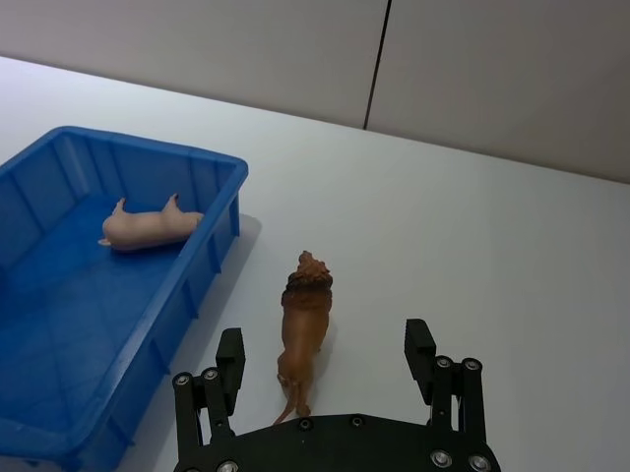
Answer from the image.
**Question:** From the camera, how far is the pale pink pig doll near (151, 229)?
a. 118 millimeters b. 197 millimeters c. 70 millimeters d. 330 millimeters
**Answer:** d

**Question:** Is the spot at (455, 38) farther from the camera than the blue box near (59, 335)?
a. No b. Yes
**Answer:** b

**Question:** Estimate the camera's range to the brown lion-like doll near (303, 329).
a. 241 millimeters b. 115 millimeters c. 505 millimeters
**Answer:** a

**Question:** What's the distance to the spot at (287, 26) from the camera position?
a. 994 millimeters b. 482 millimeters
**Answer:** b

**Question:** What's the range from the camera to the spot at (555, 355)?
a. 1025 millimeters b. 1886 millimeters c. 303 millimeters d. 557 millimeters
**Answer:** c

**Question:** Work out which of the spot at (63, 424) and the spot at (545, 102) is closer to the camera.
a. the spot at (545, 102) b. the spot at (63, 424)
**Answer:** b

